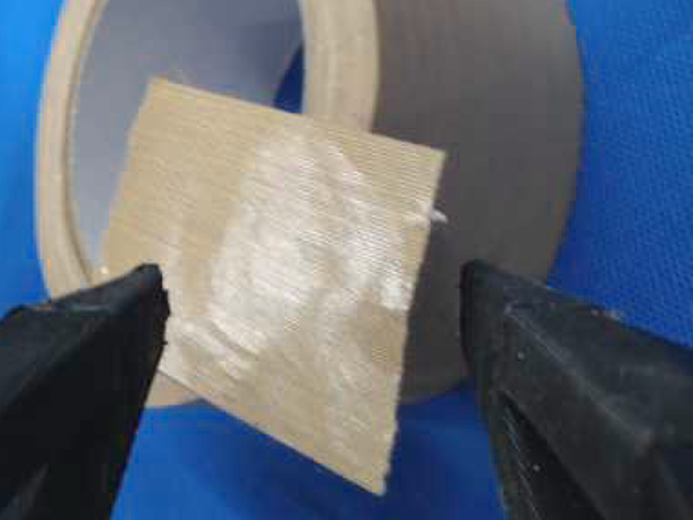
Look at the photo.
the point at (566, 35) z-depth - 19 centimeters
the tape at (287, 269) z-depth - 17 centimeters
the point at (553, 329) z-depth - 12 centimeters
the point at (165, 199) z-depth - 19 centimeters
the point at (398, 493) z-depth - 21 centimeters
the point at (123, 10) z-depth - 23 centimeters
